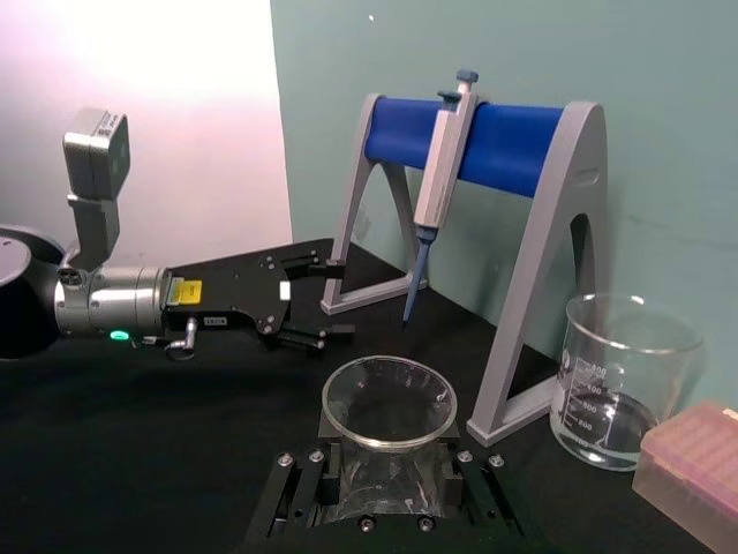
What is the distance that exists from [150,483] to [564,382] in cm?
33.7

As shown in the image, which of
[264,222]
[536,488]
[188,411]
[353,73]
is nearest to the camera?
[536,488]

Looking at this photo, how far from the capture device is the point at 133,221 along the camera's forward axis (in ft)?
3.301

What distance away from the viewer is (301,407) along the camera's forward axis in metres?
0.431

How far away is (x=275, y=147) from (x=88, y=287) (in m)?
0.805

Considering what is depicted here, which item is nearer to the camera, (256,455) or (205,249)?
(256,455)

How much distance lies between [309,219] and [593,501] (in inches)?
32.83

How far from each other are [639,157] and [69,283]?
0.456 m

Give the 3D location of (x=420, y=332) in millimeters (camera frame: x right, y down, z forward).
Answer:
(66, 68, 557)

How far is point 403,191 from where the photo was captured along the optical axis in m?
0.593

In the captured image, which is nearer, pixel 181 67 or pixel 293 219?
pixel 181 67

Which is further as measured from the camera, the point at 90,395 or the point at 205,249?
the point at 205,249

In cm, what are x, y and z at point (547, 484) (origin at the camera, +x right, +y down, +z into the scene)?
(14.0, 16.0, 34.8)

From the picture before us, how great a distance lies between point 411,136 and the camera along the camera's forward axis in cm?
47.3

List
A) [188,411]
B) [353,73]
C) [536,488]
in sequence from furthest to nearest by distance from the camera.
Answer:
[353,73] > [188,411] > [536,488]

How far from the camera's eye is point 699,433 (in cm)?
32.4

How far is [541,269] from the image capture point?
340 mm

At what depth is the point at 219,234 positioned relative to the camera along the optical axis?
1.102 metres

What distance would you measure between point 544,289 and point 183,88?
836 millimetres

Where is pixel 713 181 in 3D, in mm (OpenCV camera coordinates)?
(258, -71, 334)

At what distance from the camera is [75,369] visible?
0.491 meters

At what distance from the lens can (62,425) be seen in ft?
1.352

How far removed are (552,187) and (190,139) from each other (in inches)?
34.42
